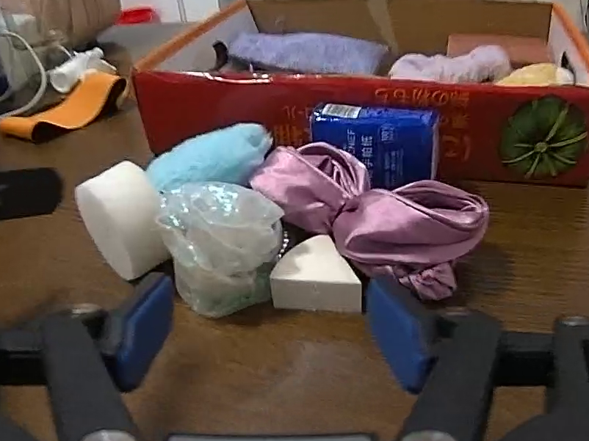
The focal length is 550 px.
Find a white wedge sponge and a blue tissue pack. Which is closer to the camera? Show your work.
White wedge sponge: pixel (314, 281), depth ≈ 25.5 cm
Blue tissue pack: pixel (377, 141), depth ≈ 31.7 cm
Depths: 25.5 < 31.7
Answer: white wedge sponge
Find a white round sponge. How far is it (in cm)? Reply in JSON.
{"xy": [123, 219], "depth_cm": 26.9}
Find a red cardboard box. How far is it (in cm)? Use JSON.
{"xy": [484, 131], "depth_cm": 32.2}
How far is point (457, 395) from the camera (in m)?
0.068
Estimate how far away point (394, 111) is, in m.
0.325
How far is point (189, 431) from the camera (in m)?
0.205
